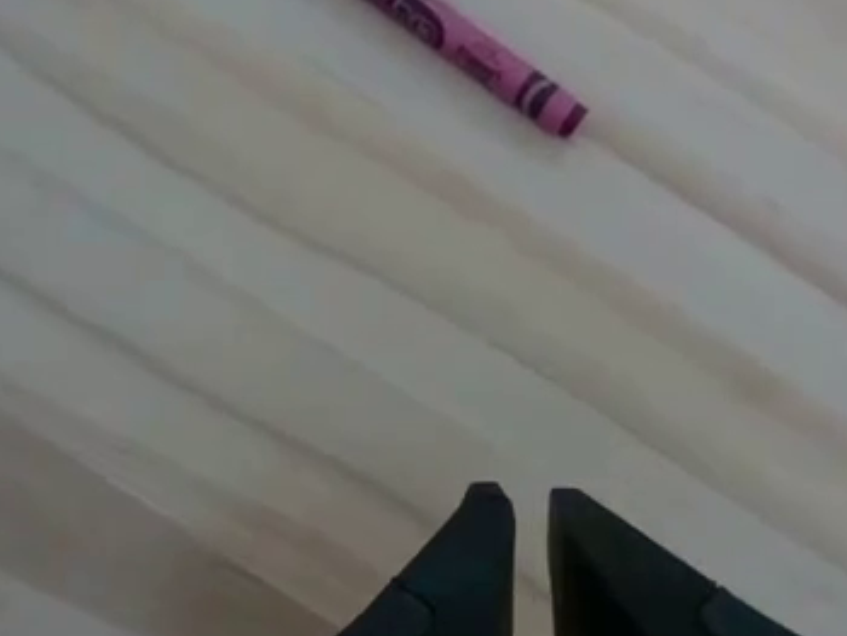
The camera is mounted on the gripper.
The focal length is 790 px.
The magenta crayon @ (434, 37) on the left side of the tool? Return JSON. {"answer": true}
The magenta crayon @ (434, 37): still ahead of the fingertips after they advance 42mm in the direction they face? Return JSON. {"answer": true}
